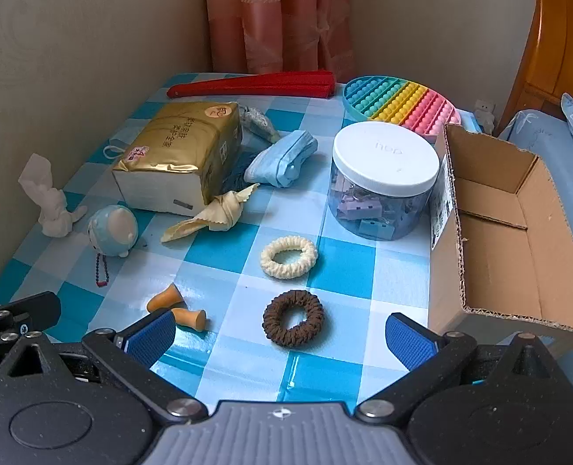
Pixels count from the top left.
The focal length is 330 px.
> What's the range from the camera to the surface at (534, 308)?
24.0 centimeters.
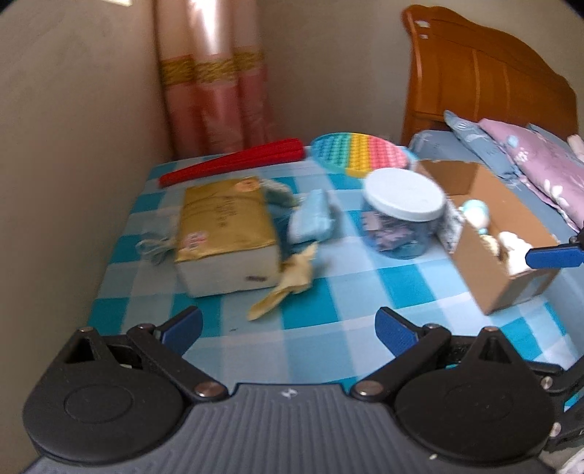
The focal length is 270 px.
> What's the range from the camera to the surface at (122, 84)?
33.4 centimeters.
